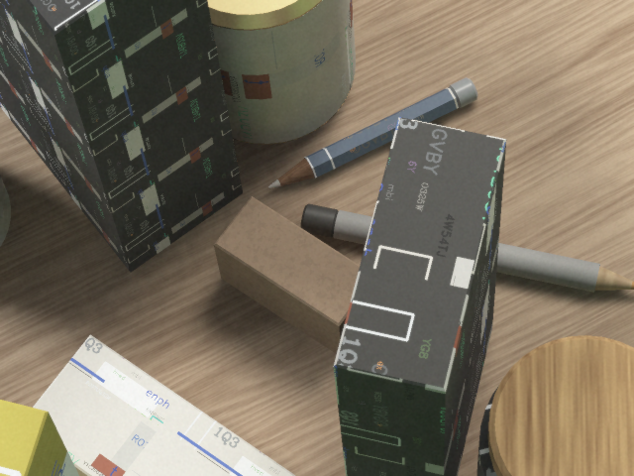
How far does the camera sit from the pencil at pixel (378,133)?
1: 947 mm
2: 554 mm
1: 947 mm
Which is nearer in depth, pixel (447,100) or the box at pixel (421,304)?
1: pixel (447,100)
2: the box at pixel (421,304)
2: the box at pixel (421,304)
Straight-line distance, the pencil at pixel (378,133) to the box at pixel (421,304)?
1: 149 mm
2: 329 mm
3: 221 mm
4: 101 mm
3: 221 mm
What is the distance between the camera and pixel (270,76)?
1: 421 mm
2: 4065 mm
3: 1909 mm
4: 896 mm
4: 896 mm
